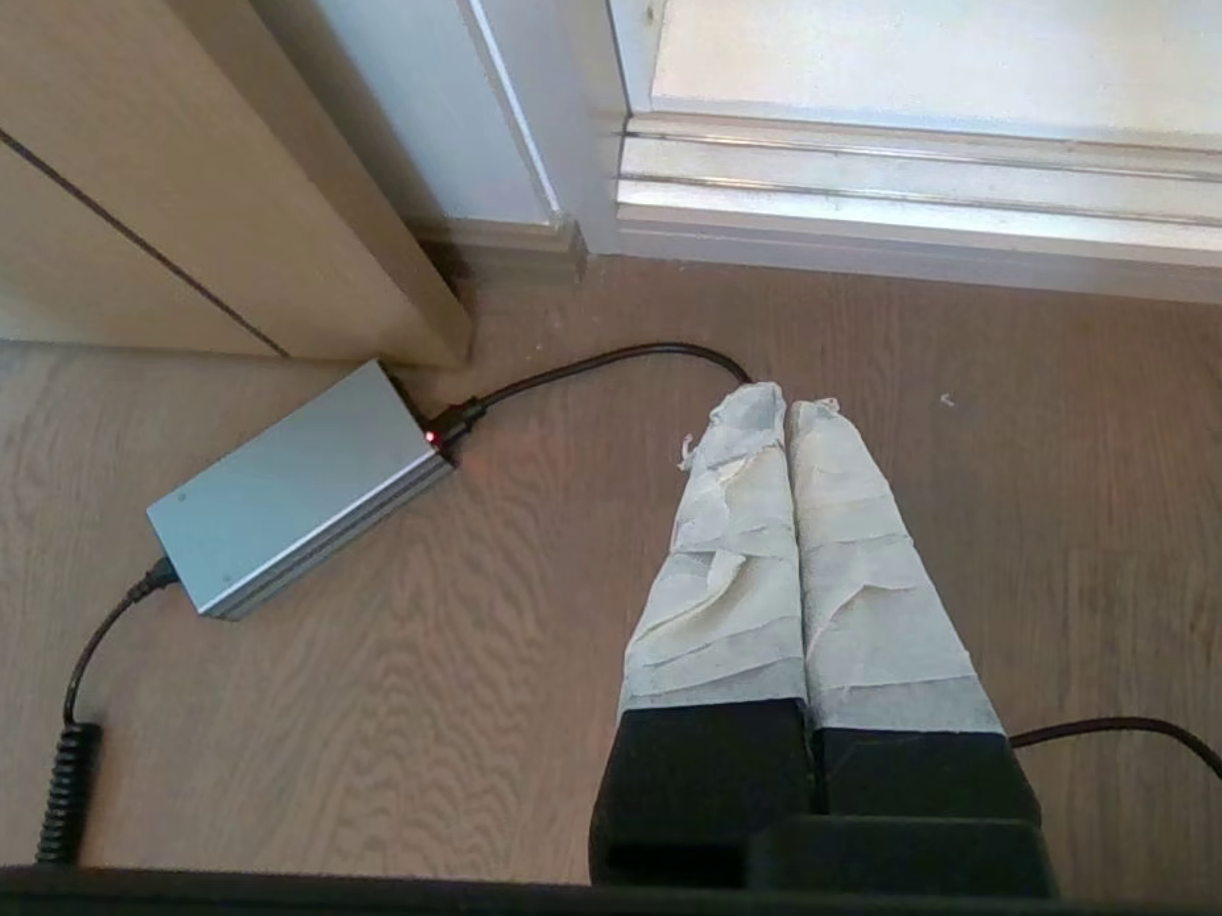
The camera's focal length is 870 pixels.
In the real world, the longest dimension of the grey power adapter located at <288, 498> is about 21.3 centimeters.
The grey power adapter located at <288, 498> is approximately 11.0 centimeters in width.
